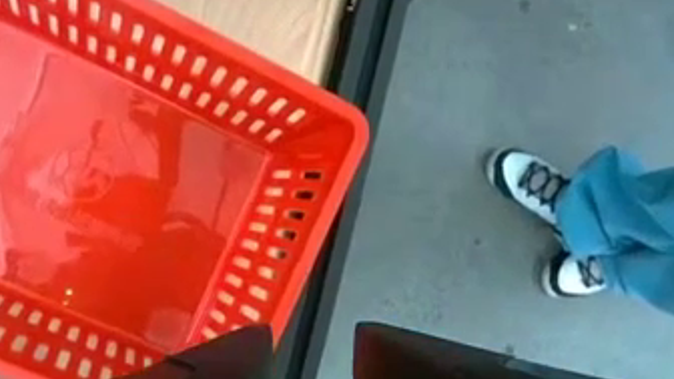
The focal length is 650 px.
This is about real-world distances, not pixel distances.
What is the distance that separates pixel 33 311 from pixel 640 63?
4.325ft

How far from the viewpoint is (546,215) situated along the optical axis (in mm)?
1179

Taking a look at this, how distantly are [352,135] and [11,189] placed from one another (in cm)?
12.5

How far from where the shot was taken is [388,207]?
1.142m

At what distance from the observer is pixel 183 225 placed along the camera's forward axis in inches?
9.66

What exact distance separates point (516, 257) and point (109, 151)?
3.520 ft

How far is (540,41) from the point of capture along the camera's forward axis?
1251 millimetres

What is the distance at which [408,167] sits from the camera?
1156 millimetres

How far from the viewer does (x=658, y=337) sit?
1.318 metres

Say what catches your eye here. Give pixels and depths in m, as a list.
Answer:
- red basket (31, 179): 0.227 m

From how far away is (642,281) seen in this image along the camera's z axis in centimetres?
109.8

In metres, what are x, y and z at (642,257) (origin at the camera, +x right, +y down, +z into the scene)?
(0.476, 0.111, 1.088)

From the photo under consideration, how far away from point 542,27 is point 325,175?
1141 millimetres

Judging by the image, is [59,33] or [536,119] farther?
[536,119]

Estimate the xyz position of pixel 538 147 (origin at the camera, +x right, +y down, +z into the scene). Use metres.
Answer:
(0.357, -0.072, 1.243)

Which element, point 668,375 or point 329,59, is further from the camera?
point 668,375

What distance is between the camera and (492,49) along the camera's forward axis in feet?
3.997
